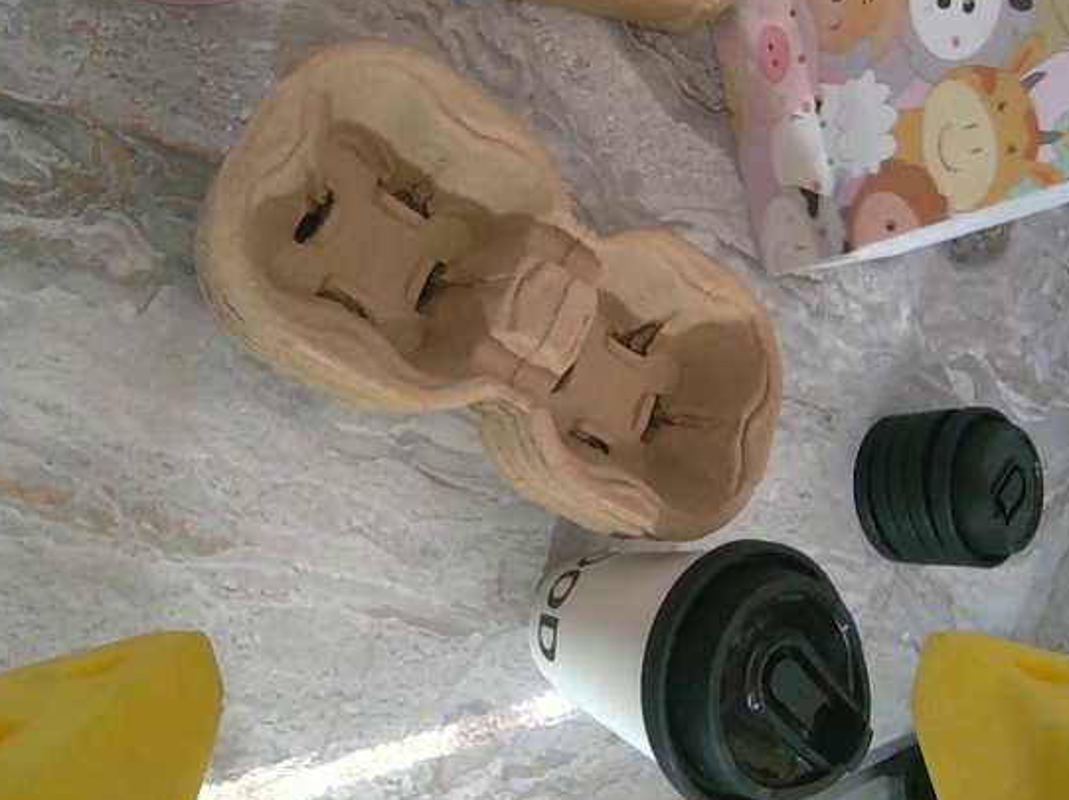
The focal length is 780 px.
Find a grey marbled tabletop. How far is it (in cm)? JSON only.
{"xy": [91, 502], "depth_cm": 26.0}
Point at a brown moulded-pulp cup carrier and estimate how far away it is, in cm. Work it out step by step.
Location: (487, 334)
Edges: (234, 149), (773, 432)
Apparent size = √((773 - 234)² + (432 - 149)²) = 609 px
Actual size ≈ 21.3 cm
Distance = focal length · actual size / apparent size = 780 · 21.3 / 609 = 27.3 cm
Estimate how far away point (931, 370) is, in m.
0.500
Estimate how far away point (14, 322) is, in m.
0.254
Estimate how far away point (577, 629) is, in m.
0.293
